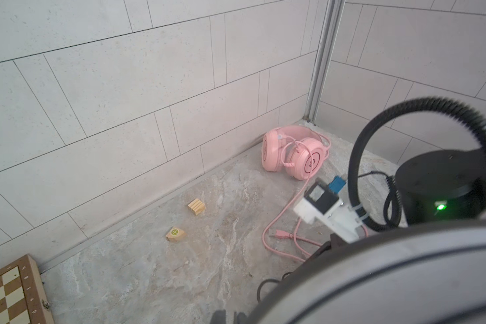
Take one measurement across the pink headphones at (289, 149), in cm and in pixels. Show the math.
Physical size ~ 16.2 cm
Edges: (262, 142), (324, 159)
Apparent size = sqrt((324 - 262)**2 + (159 - 142)**2) = 64 px
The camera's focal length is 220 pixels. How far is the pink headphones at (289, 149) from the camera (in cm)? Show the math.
Distance = focal length * physical size / apparent size = 220 * 16.2 / 64 = 55.7 cm
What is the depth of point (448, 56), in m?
0.50
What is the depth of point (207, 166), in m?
0.65
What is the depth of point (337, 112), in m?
0.76
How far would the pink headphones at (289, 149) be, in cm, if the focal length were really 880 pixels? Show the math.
Distance = focal length * physical size / apparent size = 880 * 16.2 / 64 = 222.8 cm
